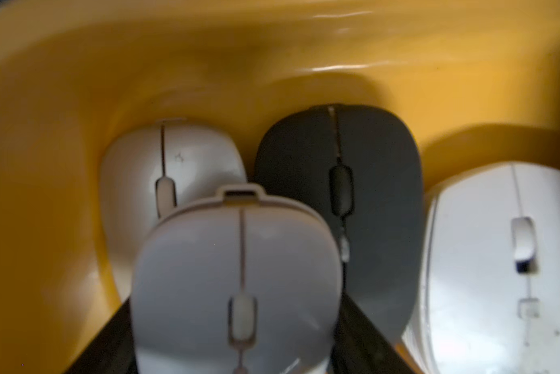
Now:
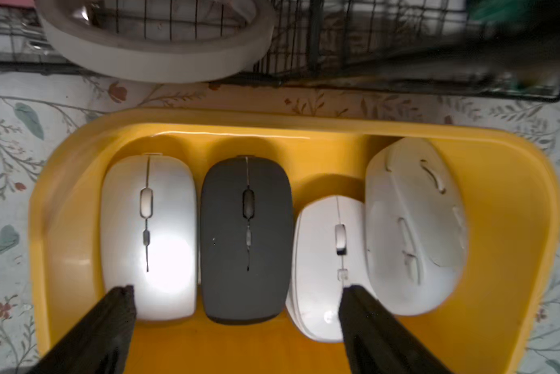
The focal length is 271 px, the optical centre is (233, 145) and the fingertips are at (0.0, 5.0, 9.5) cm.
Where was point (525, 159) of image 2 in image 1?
out of view
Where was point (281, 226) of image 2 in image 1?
[404, 225]
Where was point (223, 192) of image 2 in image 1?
[293, 172]
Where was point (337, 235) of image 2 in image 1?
[515, 237]
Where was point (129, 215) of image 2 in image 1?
[140, 223]
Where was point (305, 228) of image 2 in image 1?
[446, 224]
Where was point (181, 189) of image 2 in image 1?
[221, 174]
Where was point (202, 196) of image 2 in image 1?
[256, 183]
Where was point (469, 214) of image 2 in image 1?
out of view
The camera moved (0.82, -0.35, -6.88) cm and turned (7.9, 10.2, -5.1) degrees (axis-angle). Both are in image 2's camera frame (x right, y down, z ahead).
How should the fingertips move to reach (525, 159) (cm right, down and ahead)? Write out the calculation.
Same point in image 1: out of view, so can't triangulate
Depth by eye: about 12.3 cm
Right of the camera = (x - centre x) * depth / focal length = (525 - 233) * 12.3 / 271 = 13.3 cm
Down from the camera = (y - centre y) * depth / focal length = (159 - 145) * 12.3 / 271 = 0.6 cm
Offset = (right, down, depth) - fingertips = (13.3, 0.6, 12.3) - (0.0, 5.0, 9.5) = (13.3, -4.4, 2.8) cm
Between the fingers? no
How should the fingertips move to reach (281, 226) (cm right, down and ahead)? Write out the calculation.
Same point in image 1: (404, 225)
Lens distortion: small
With the camera's turn undone = (404, 225) rotated by (-7.9, -10.2, 5.1) degrees = (341, 271)
Parallax in x = 341 - 281 = 60 px
Pixels from centre = 341 - 233 = 108 px
Depth = (focal length * move right - pixels from centre * move ahead) / parallax = (271 * 0.82 - 108 * (-6.88)) / 60 = (222.22 - (-743.04)) / 60 = 965.26 / 60 = 16.1 cm
Right of the camera: about 2.9 cm
Down from the camera: about 4.5 cm
Offset = (right, down, depth) - fingertips = (2.9, 4.5, 16.1) - (0.0, 5.0, 9.5) = (2.9, -0.5, 6.6) cm
Between the fingers? no
